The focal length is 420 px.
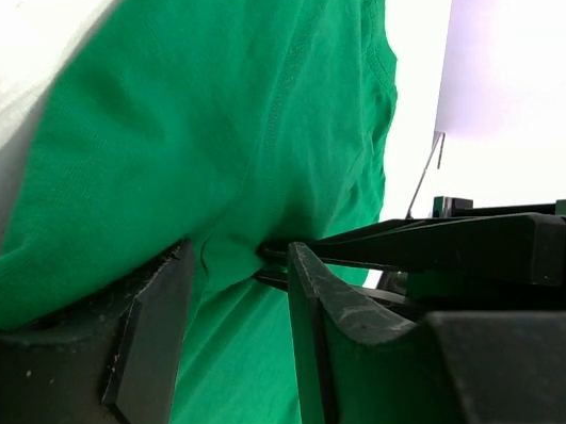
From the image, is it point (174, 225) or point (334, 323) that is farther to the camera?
point (174, 225)

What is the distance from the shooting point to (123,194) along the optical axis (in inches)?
4.24

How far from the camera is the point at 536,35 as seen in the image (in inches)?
22.42

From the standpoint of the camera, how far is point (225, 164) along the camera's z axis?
14.6 centimetres

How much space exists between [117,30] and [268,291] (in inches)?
6.07

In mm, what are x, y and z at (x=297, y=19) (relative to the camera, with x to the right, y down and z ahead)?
(6, -77, 166)

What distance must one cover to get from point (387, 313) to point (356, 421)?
0.030 meters

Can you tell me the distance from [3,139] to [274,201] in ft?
0.396

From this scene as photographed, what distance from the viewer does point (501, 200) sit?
32.60 inches

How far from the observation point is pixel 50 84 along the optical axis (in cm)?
8.8

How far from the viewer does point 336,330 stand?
7.5 centimetres

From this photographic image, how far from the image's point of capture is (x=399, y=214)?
1.837ft

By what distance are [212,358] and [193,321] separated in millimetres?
34

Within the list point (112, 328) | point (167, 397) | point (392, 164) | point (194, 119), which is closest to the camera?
point (112, 328)

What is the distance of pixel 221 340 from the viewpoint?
194 millimetres

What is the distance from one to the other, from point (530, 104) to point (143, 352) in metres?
0.717

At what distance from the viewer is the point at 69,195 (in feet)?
0.306

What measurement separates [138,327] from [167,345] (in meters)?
0.028

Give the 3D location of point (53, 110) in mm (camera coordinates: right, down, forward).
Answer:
(-51, -23, 88)

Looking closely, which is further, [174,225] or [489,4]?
[489,4]

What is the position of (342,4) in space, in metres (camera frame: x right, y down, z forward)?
(0.029, -0.102, 0.205)

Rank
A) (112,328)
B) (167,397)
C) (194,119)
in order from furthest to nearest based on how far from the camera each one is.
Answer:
(194,119)
(167,397)
(112,328)

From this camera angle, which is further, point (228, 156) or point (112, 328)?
point (228, 156)
